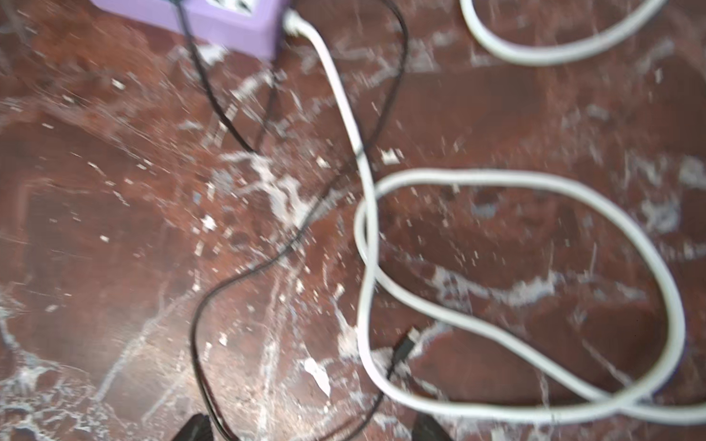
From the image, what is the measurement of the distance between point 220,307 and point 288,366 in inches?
2.54

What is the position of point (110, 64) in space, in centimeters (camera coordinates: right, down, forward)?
(-19.4, -11.6, 23.9)

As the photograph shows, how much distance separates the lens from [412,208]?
0.798 feet

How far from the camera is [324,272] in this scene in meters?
0.23

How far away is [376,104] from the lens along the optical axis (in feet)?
0.83

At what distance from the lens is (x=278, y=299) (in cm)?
22.6

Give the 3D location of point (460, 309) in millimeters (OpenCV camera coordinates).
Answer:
(74, 60, 237)

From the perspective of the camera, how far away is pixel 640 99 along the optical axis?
26.8 centimetres

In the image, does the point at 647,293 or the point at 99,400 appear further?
the point at 647,293

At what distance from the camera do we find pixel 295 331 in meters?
0.22

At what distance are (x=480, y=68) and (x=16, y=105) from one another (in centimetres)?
36.4

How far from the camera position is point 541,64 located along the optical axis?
266mm

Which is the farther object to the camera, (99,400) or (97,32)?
(97,32)

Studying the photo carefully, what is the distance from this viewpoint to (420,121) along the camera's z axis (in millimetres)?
253

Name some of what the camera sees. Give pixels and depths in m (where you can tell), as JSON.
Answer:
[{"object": "plug", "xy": [404, 346], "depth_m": 0.227}, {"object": "black cable", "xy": [193, 338]}]

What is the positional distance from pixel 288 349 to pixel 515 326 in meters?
0.16

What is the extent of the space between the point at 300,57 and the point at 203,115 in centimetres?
8.6
